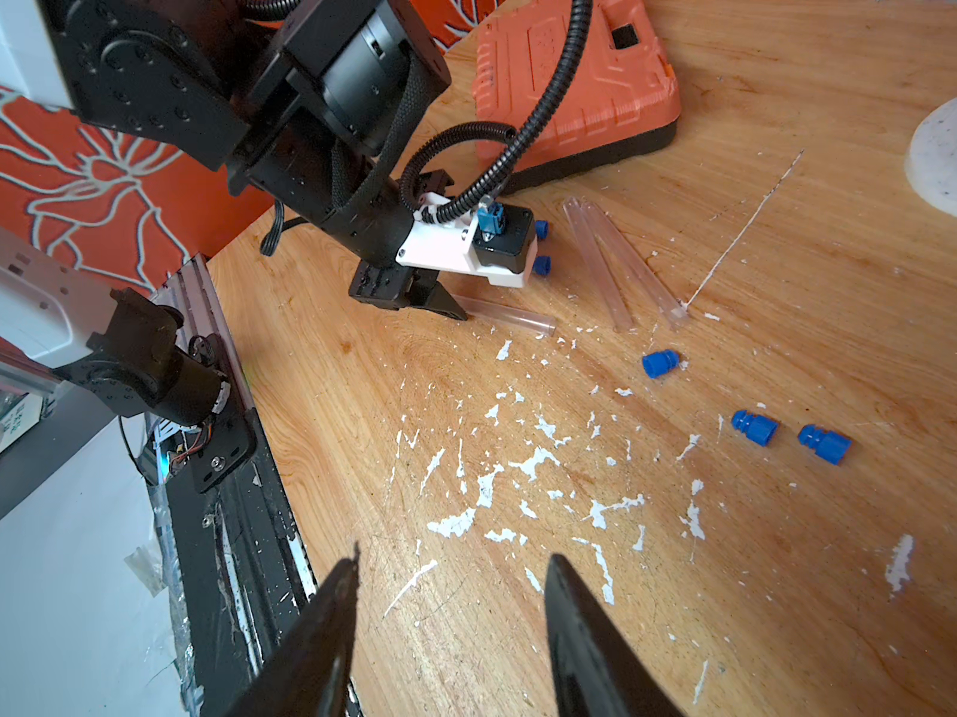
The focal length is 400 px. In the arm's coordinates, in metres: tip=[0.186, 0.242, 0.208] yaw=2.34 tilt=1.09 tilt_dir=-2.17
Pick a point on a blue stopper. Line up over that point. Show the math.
Blue stopper: pixel (829, 444)
Going straight down, the gripper lands at: (567, 615)
Error right in the image ≈ 0.159 m
Error up in the image ≈ 0.077 m
Image right, in the arm's axes = (cos(yaw), sin(yaw)) = (cos(2.34), sin(2.34)) = (-0.696, 0.718)
Image up, in the arm's axes = (-sin(yaw), cos(yaw)) = (-0.718, -0.696)
Move = error right * image right + error up * image up = 0.159 * (-0.696, 0.718) + 0.077 * (-0.718, -0.696) = (-0.166, 0.061) m
Goal = tip + move = (0.186, 0.242) + (-0.166, 0.061) = (0.020, 0.303) m
Length of the move = sqrt((-0.166)^2 + 0.061^2) = 0.177 m
Lined up before moving (within 0.02 m)? 0.177 >= 0.02, so no
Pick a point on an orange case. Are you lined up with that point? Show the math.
Orange case: pixel (614, 120)
Going straight down, the gripper lands at: (567, 615)
Error right in the image ≈ 0.102 m
Error up in the image ≈ 0.359 m
Image right, in the arm's axes = (cos(yaw), sin(yaw)) = (cos(2.34), sin(2.34)) = (-0.696, 0.718)
Image up, in the arm's axes = (-sin(yaw), cos(yaw)) = (-0.718, -0.696)
Move = error right * image right + error up * image up = 0.102 * (-0.696, 0.718) + 0.359 * (-0.718, -0.696) = (-0.329, -0.177) m
Goal = tip + move = (0.186, 0.242) + (-0.329, -0.177) = (-0.143, 0.065) m
Length of the move = sqrt((-0.329)^2 + (-0.177)^2) = 0.374 m
Lined up (within 0.02 m)? 0.374 >= 0.02, so no
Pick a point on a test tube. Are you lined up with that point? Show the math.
Test tube: pixel (574, 213)
Going straight down, the gripper lands at: (567, 615)
Error right in the image ≈ 0.052 m
Error up in the image ≈ 0.308 m
Image right, in the arm's axes = (cos(yaw), sin(yaw)) = (cos(2.34), sin(2.34)) = (-0.696, 0.718)
Image up, in the arm's axes = (-sin(yaw), cos(yaw)) = (-0.718, -0.696)
Move = error right * image right + error up * image up = 0.052 * (-0.696, 0.718) + 0.308 * (-0.718, -0.696) = (-0.257, -0.177) m
Goal = tip + move = (0.186, 0.242) + (-0.257, -0.177) = (-0.071, 0.065) m
Length of the move = sqrt((-0.257)^2 + (-0.177)^2) = 0.312 m
Lined up (within 0.02 m)? 0.312 >= 0.02, so no
